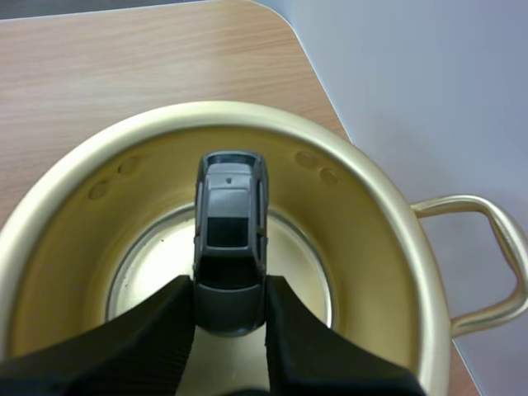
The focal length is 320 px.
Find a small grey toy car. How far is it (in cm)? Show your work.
Pixel: (230, 219)
Endpoints: (228, 334), (232, 152)
Size in pixels = √((232 - 228)² + (334 - 152)²) = 182 px
True size ≈ 6.5 cm
Depth = focal length × true size / size in pixels = 320 × 6.5 / 182 = 11.4 cm
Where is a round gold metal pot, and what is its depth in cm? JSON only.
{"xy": [376, 247], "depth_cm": 14.4}
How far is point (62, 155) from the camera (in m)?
0.189
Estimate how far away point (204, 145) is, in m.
0.150
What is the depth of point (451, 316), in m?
0.190
